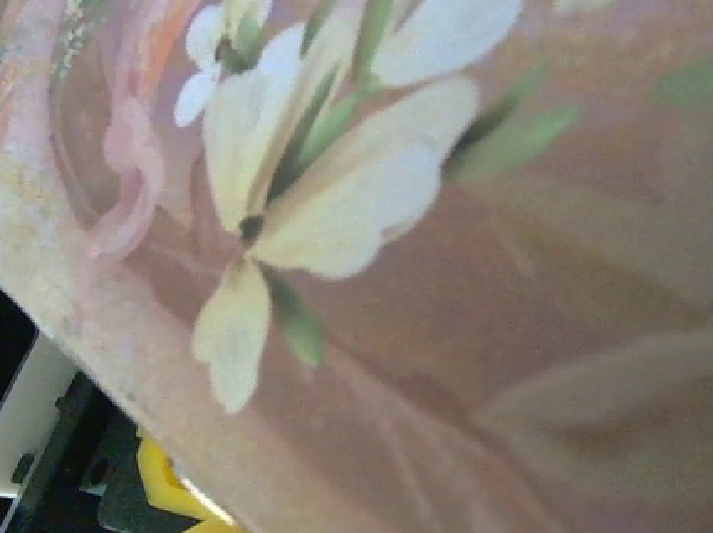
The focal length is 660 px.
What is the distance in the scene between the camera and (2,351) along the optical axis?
0.444 feet

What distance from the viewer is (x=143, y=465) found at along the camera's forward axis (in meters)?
0.13

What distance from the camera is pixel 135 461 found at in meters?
0.14

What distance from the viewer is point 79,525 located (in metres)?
0.15

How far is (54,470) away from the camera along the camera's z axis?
14.1cm

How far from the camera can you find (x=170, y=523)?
0.13 meters

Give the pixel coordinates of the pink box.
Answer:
[549, 274]

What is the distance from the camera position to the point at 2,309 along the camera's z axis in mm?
135
